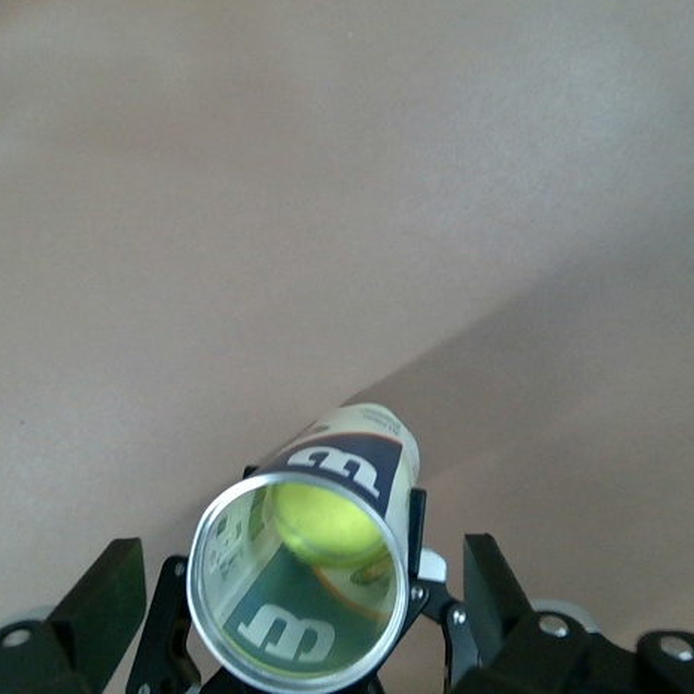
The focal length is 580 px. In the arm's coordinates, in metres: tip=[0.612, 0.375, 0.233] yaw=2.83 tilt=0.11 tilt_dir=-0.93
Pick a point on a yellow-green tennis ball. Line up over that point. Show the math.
Yellow-green tennis ball: at (328, 519)
Going straight down, the gripper lands at: (320, 504)
Offset right in the picture ~ 0.002 m
Offset up in the picture ~ -0.006 m
Picture right, in the arm's axes = (cos(yaw), sin(yaw)) = (cos(2.83), sin(2.83)) = (-0.952, 0.307)
Picture up, in the arm's axes = (-sin(yaw), cos(yaw)) = (-0.307, -0.952)
Move = offset right * picture right + offset up * picture up = 0.002 * (-0.952, 0.307) + (-0.006) * (-0.307, -0.952) = (0.000, 0.006) m
New position = tip + move = (0.612, 0.375) + (0.000, 0.006) = (0.612, 0.381) m
Distance to move = sqrt(0.000**2 + 0.006**2) = 0.006 m
Lined up before moving (within 0.02 m)? 0.006 < 0.02, so yes
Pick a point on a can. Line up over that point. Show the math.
Can: at (300, 583)
Going straight down, the gripper lands at: (320, 504)
Offset right in the picture ~ -0.007 m
Offset up in the picture ~ -0.026 m
Picture right, in the arm's axes = (cos(yaw), sin(yaw)) = (cos(2.83), sin(2.83)) = (-0.952, 0.307)
Picture up, in the arm's axes = (-sin(yaw), cos(yaw)) = (-0.307, -0.952)
Move = offset right * picture right + offset up * picture up = -0.007 * (-0.952, 0.307) + (-0.026) * (-0.307, -0.952) = (0.015, 0.023) m
New position = tip + move = (0.612, 0.375) + (0.015, 0.023) = (0.627, 0.398) m
Distance to move = sqrt(0.015**2 + 0.023**2) = 0.027 m
Lined up before moving (within 0.02 m)? 0.027 >= 0.02, so no
